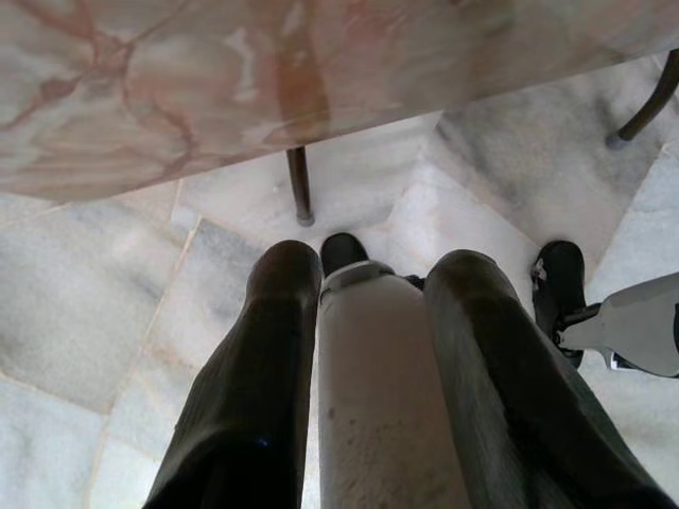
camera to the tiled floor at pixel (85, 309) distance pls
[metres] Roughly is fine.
0.64 metres from the camera.
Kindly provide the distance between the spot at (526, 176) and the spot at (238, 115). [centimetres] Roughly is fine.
It comes to 49 centimetres.
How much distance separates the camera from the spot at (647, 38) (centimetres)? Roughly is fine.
33 centimetres from the camera.
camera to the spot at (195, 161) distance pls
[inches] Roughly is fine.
About 14 inches from the camera.
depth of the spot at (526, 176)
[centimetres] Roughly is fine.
It's about 63 centimetres away.
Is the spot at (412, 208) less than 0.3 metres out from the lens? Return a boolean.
false
